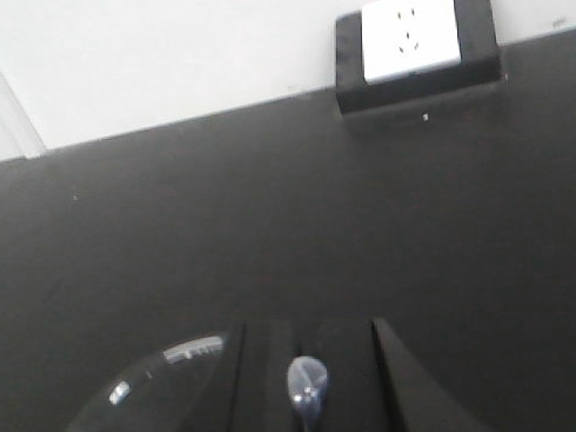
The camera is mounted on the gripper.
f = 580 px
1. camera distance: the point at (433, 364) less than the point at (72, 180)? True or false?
true
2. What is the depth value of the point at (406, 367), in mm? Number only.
96
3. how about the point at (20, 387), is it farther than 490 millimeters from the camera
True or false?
false
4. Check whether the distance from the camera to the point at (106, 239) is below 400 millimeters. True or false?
false
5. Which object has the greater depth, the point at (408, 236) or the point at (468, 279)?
point at (408, 236)
